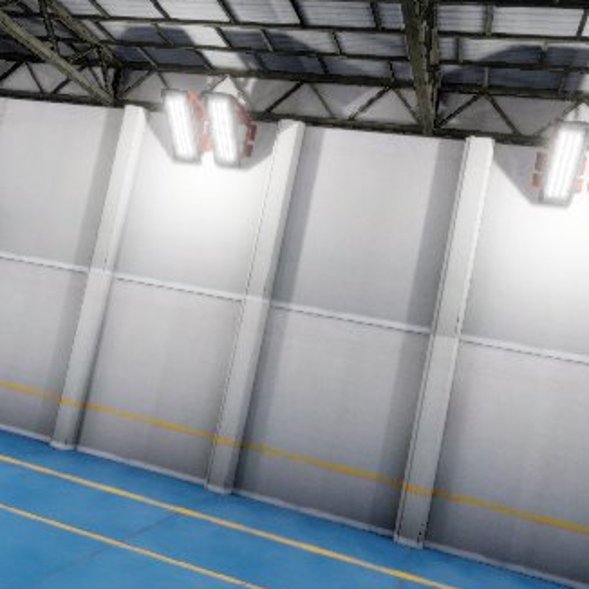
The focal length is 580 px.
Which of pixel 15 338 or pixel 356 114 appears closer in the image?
pixel 356 114

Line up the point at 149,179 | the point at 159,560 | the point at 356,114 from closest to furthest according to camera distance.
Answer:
the point at 159,560 < the point at 356,114 < the point at 149,179

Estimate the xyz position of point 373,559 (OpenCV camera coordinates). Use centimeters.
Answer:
(135, 450, 969)

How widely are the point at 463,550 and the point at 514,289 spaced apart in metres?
5.01

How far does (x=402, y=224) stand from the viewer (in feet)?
38.6

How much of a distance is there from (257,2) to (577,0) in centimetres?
532

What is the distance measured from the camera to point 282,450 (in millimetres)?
11873

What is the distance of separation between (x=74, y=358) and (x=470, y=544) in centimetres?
926

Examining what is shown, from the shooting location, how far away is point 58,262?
14.0 metres

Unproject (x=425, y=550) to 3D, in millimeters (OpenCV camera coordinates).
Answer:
(2468, 4800, 10649)

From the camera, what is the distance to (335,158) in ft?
40.6

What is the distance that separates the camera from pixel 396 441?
11245 mm

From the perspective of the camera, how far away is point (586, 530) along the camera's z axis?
10.1m

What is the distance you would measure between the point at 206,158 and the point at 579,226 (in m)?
7.99

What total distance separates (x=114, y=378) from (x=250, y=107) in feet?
22.4

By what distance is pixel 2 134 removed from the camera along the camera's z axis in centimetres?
1500

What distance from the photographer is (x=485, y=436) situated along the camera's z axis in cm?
1079

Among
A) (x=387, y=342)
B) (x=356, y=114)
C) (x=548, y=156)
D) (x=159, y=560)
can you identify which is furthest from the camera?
(x=356, y=114)

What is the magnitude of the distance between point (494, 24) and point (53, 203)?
415 inches

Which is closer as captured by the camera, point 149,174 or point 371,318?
point 371,318

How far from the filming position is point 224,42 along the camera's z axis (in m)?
12.1

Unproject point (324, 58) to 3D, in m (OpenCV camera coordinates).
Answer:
(0.64, -4.85, 12.00)

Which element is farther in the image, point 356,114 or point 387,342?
point 356,114
